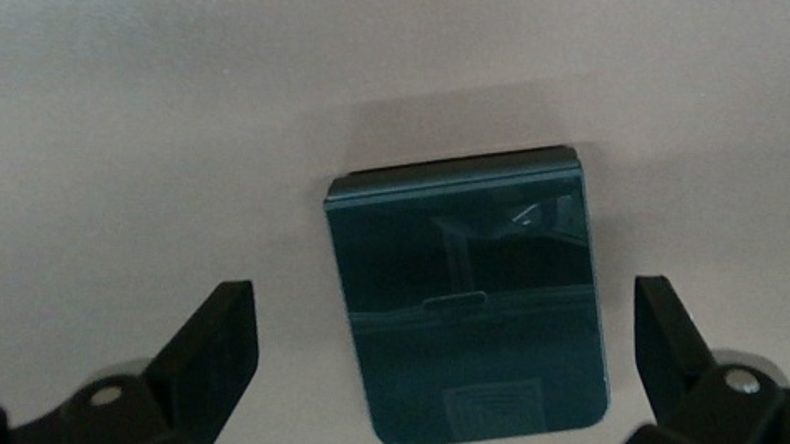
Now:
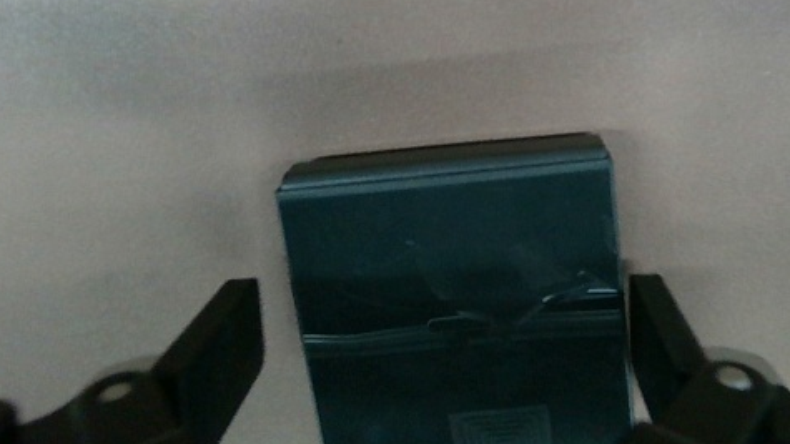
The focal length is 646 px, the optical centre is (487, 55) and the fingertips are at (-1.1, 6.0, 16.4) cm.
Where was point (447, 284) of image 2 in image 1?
[457, 270]
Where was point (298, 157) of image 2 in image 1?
[336, 172]
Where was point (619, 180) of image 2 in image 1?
[589, 182]
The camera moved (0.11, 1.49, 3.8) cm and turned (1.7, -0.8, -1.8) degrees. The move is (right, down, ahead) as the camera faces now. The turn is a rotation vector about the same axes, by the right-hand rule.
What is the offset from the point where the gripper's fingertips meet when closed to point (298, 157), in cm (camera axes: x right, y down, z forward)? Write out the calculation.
Same point in image 1: (336, 172)
Lens distortion: small
With the camera's turn undone = (336, 172) rotated by (-1.7, 0.8, 1.8) degrees = (341, 187)
Disparity in x = 341 - 298 = 43 px
Pixels from centre = 341 - 487 = -146 px
Depth = (focal length × move right - pixels from centre × move ahead) / disparity = (646 × 0.11 - (-146) × 3.8) / 43 = (71.06 - (-554.8)) / 43 = 625.86 / 43 = 14.6 cm
Right of the camera = (x - centre x) × depth / focal length = (298 - 487) × 14.6 / 646 = -4.3 cm
Down from the camera = (y - centre y) × depth / focal length = (157 - 55) × 14.6 / 646 = 2.3 cm
Offset = (right, down, depth) - fingertips = (-4.3, 2.3, 14.6) - (-1.1, 6.0, 16.4) = (-3.2, -3.7, -1.8) cm
Would the fingertips close on that exact spot? no
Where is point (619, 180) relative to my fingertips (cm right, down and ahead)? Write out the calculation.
Same point in image 1: (589, 182)
Lens distortion: small
With the camera's turn undone = (589, 182) rotated by (-1.7, 0.8, 1.8) degrees = (595, 206)
Disparity in y = 206 - 180 = 26 px
Pixels from centre = 206 - 55 = 151 px
Depth = (focal length × move down - pixels from centre × move ahead) / disparity = (646 × 1.49 - 151 × 3.8) / 26 = (962.54 - 573.8) / 26 = 388.74 / 26 = 15.0 cm
Right of the camera = (x - centre x) × depth / focal length = (619 - 487) × 15.0 / 646 = 3.1 cm
Down from the camera = (y - centre y) × depth / focal length = (180 - 55) × 15.0 / 646 = 2.9 cm
Offset = (right, down, depth) - fingertips = (3.1, 2.9, 15.0) - (-1.1, 6.0, 16.4) = (4.2, -3.1, -1.4) cm
Would the fingertips close on that exact spot? no
